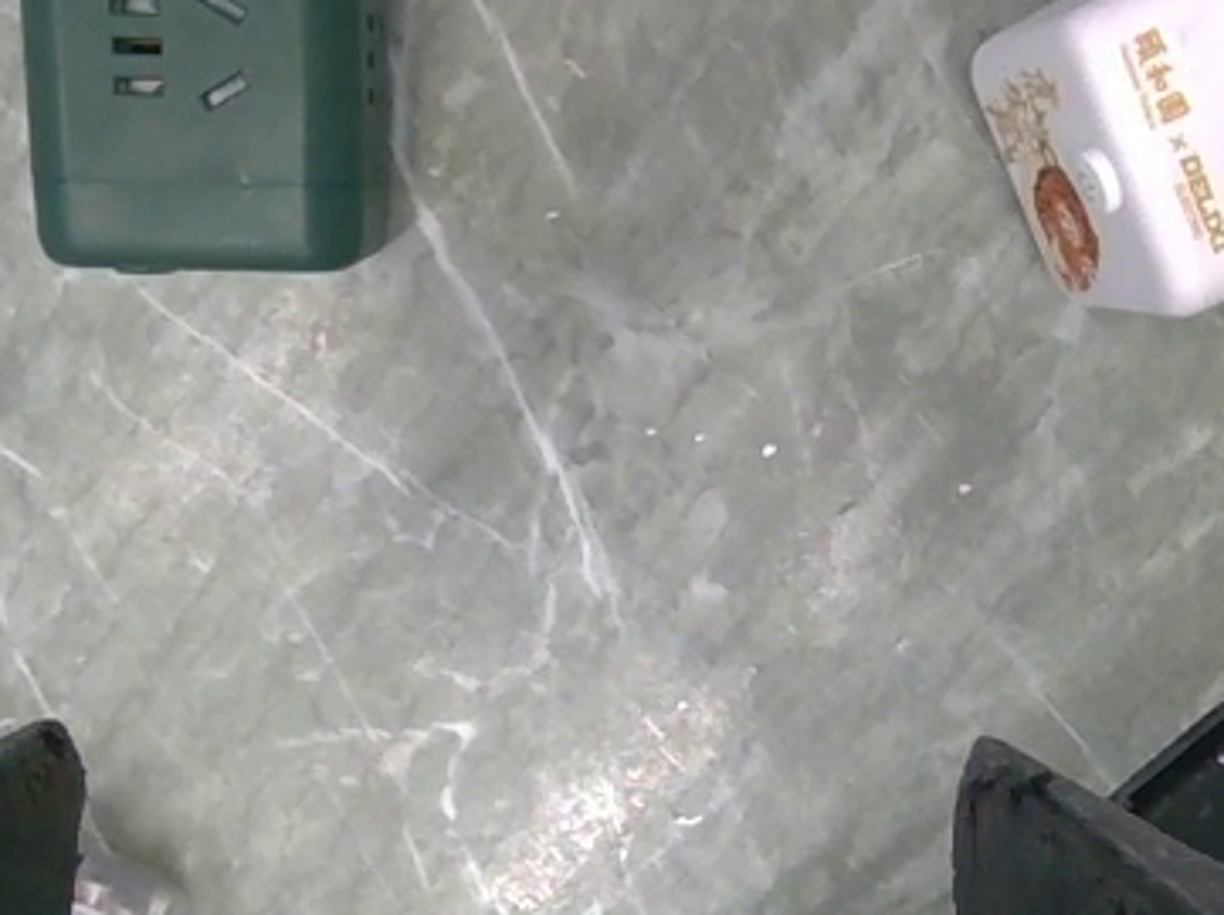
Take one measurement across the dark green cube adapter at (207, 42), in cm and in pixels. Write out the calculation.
Actual size ≈ 6.0 cm
Edge pixels: (24, 53), (382, 33)
Size in pixels = √((382 - 24)² + (53 - 33)²) = 359 px
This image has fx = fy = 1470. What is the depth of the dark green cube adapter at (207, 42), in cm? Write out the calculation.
Distance = focal length · actual size / size in pixels = 1470 · 6.0 / 359 = 24.6 cm
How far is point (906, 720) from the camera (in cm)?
33.8
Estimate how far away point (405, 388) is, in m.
0.315
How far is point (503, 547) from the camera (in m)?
0.326
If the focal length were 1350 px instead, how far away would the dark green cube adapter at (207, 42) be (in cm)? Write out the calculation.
Distance = focal length · actual size / size in pixels = 1350 · 6.0 / 359 = 22.6 cm
